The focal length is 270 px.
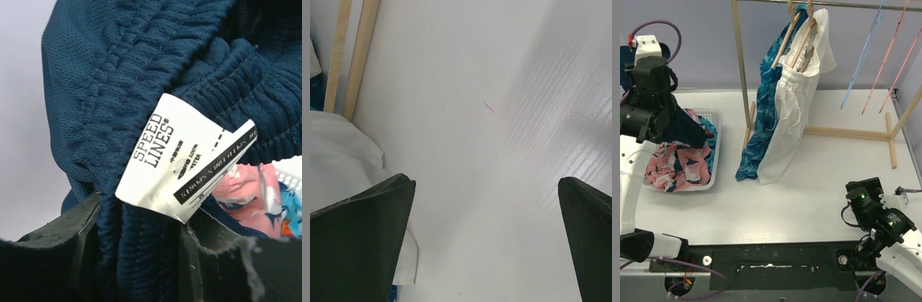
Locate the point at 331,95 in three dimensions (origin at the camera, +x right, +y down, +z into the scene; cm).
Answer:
(-18.6, -8.1, 41.2)

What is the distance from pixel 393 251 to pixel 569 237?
0.083m

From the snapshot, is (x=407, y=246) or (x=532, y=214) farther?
(x=407, y=246)

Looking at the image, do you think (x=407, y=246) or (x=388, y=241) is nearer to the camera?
(x=388, y=241)

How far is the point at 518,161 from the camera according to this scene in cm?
24.2

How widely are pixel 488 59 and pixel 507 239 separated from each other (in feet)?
0.576

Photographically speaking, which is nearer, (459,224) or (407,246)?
(459,224)

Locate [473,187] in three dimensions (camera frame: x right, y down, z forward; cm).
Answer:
(1.4, 3.8, 28.8)

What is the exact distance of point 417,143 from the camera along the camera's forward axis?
34.7cm

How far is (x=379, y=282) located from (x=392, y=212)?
0.028 m

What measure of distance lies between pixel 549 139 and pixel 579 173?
0.035m

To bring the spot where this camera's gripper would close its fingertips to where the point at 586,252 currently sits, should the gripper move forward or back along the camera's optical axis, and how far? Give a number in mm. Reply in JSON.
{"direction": "back", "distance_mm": 43}

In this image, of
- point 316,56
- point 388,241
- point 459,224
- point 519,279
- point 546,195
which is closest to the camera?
point 388,241

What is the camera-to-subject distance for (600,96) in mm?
181

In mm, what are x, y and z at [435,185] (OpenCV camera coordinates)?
(-30, 42, 335)

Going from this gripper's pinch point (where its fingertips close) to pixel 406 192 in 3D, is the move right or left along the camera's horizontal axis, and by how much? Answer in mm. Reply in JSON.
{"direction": "left", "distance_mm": 41}

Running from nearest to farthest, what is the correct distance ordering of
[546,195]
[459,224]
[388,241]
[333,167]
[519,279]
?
[388,241], [546,195], [519,279], [459,224], [333,167]

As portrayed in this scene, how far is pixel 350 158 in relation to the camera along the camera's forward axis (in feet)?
1.269

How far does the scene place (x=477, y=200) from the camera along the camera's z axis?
0.944 ft

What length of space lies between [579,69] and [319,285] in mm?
193

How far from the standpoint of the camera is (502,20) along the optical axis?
0.229 m

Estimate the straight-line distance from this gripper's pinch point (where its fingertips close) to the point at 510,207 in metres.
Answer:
0.119

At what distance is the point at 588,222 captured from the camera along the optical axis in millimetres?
103

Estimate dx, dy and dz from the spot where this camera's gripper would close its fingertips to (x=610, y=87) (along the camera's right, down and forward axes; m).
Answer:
(0.089, -0.062, 0.027)

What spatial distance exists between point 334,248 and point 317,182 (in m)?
0.299

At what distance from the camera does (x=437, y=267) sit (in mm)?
365

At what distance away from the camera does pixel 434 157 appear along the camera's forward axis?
1.077 feet
